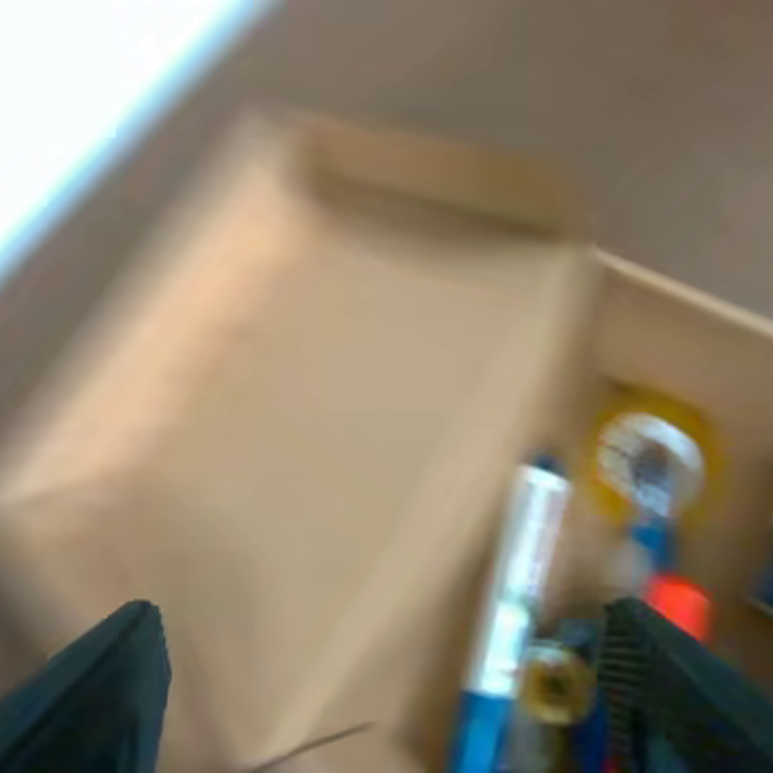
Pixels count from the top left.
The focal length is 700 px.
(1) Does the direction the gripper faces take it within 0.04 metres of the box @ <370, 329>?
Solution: yes
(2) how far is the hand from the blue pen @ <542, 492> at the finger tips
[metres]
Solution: It's 0.212 metres.
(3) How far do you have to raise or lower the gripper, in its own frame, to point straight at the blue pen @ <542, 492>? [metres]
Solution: Shift 0.098 metres down.
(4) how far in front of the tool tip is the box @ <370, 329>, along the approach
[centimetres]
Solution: About 17.7 centimetres.
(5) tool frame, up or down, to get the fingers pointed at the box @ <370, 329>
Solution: It's down.
